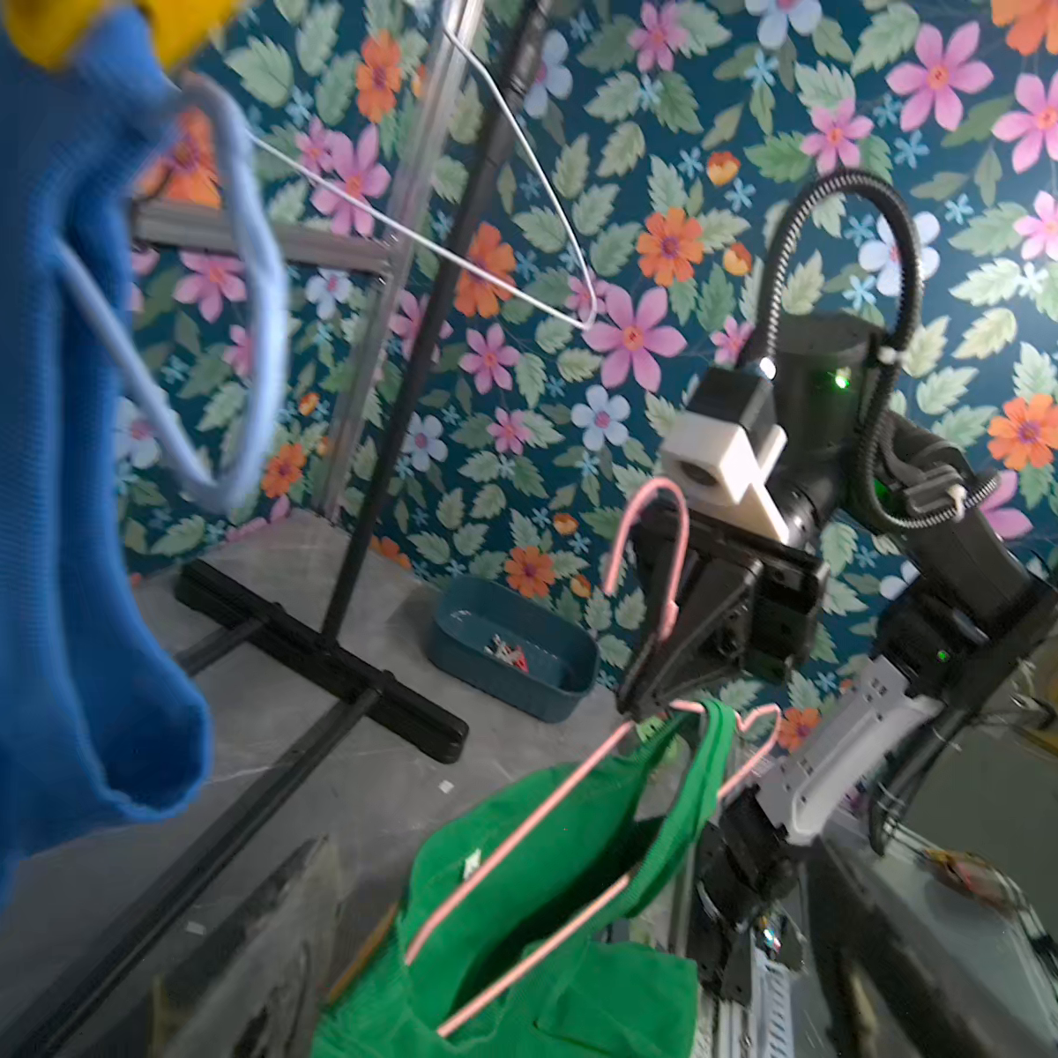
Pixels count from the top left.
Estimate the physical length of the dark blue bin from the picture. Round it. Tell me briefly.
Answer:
around 10 inches
